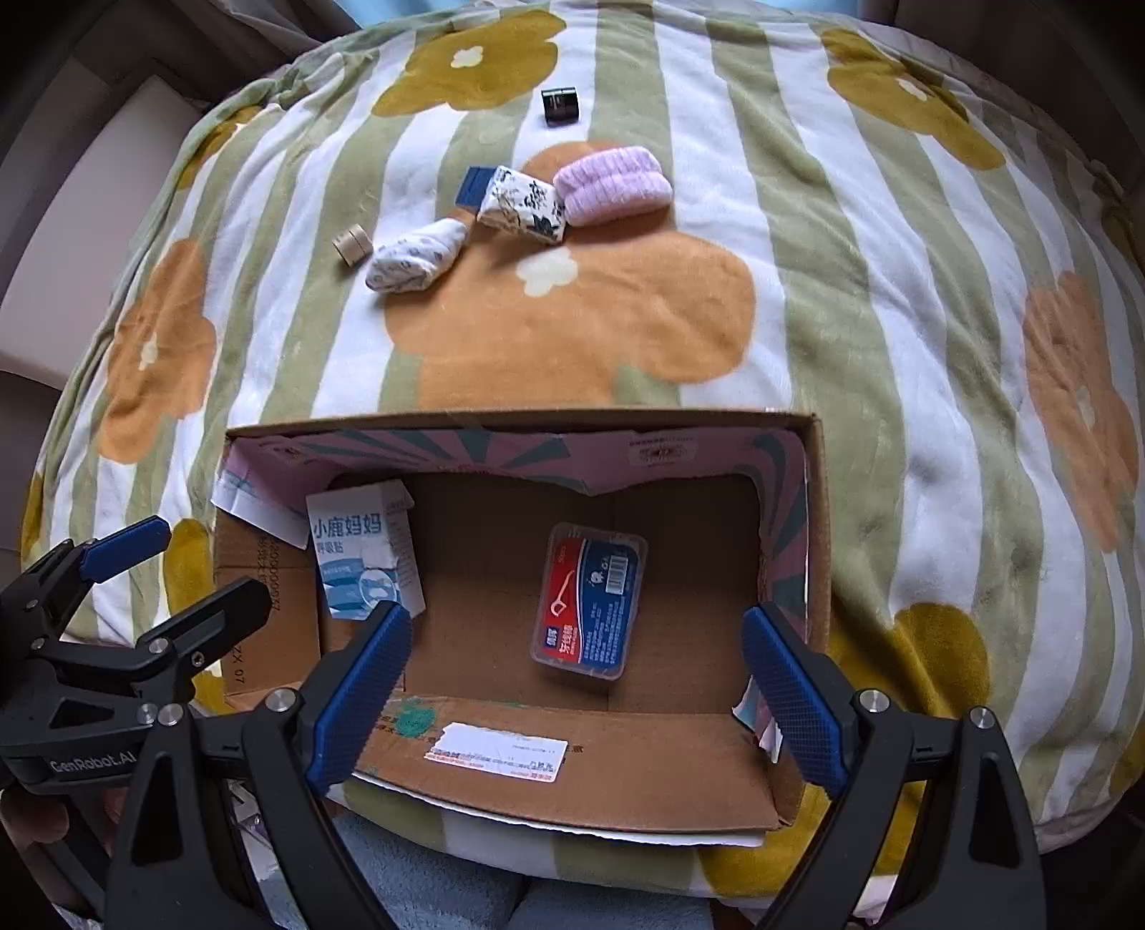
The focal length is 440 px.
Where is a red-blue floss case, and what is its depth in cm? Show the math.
Location: (590, 601)
Endpoints: (575, 674), (601, 530)
Span in the image = √((601 − 575)² + (674 − 530)²) = 146 px
Actual span ≈ 7.6 cm
Distance = focal length × actual span / span in the image = 440 × 7.6 / 146 = 22.9 cm
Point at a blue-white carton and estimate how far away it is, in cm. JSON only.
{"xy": [361, 559], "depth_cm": 23.6}
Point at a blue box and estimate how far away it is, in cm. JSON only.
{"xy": [471, 187], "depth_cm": 27.3}
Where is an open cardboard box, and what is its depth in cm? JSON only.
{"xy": [529, 417], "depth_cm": 16.4}
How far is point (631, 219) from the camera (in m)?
0.270
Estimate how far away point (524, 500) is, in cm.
25.0
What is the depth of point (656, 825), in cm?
12.5
